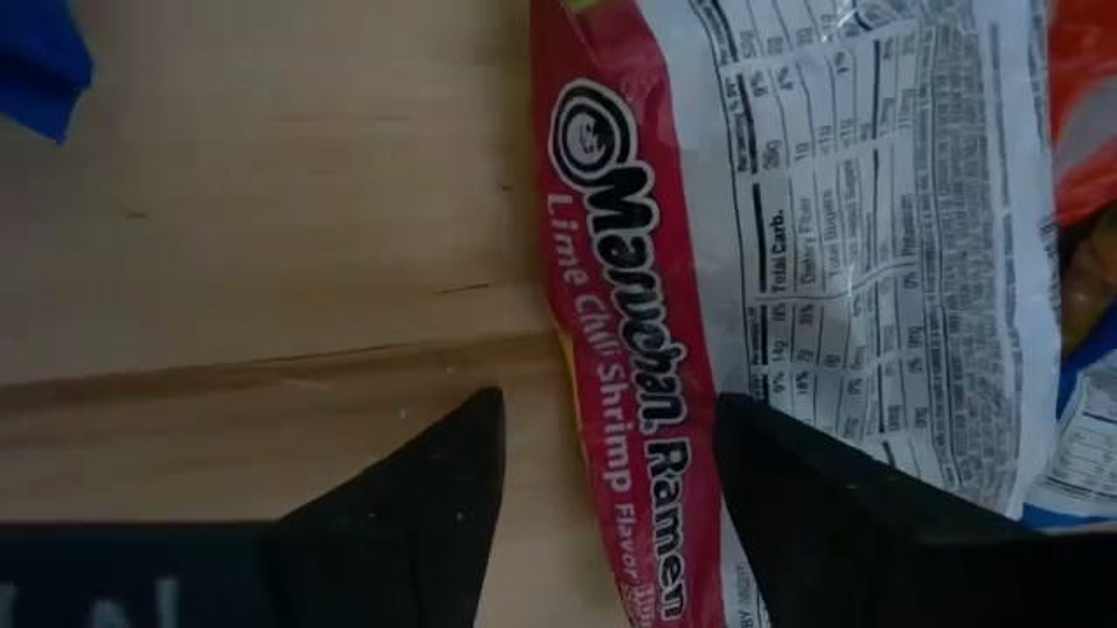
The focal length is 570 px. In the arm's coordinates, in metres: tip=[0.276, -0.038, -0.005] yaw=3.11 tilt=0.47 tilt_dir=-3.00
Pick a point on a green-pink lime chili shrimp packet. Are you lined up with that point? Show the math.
Green-pink lime chili shrimp packet: at (838, 262)
Going straight down, the gripper lands at: (614, 417)
Error right in the picture ≈ 0.034 m
Error up in the picture ≈ 0.030 m
Picture right, in the arm's axes = (cos(yaw), sin(yaw)) = (cos(3.11), sin(3.11)) = (-1.000, 0.032)
Picture up, in the arm's axes = (-sin(yaw), cos(yaw)) = (-0.032, -1.000)
Move = error right * picture right + error up * picture up = 0.034 * (-1.000, 0.032) + 0.030 * (-0.032, -1.000) = (-0.035, -0.029) m
Goal = tip + move = (0.276, -0.038) + (-0.035, -0.029) = (0.241, -0.067) m
Distance to move = sqrt((-0.035)^2 + (-0.029)^2) = 0.045 m
Lined up (within 0.02 m)? 0.045 >= 0.02, so no
